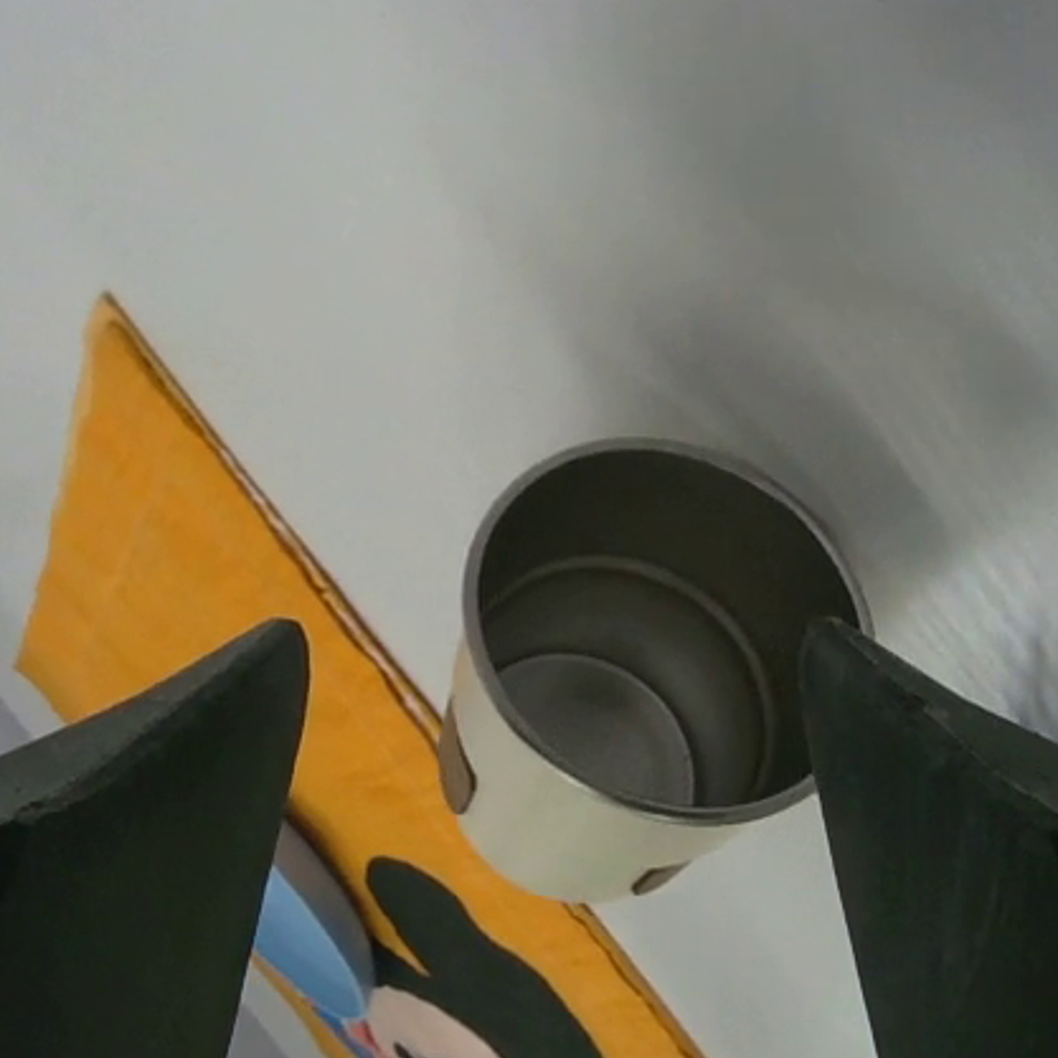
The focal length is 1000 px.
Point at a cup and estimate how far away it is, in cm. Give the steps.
Location: (648, 579)
Edge pixels: (563, 899), (715, 452)
Size in pixels = sqrt((715 - 563)^2 + (899 - 452)^2) = 472 px
True size: about 9.6 cm
Distance = focal length * true size / size in pixels = 1000 * 9.6 / 472 = 20.3 cm
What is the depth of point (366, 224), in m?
0.243
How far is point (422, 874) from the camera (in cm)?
44.5
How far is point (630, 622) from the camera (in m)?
0.233
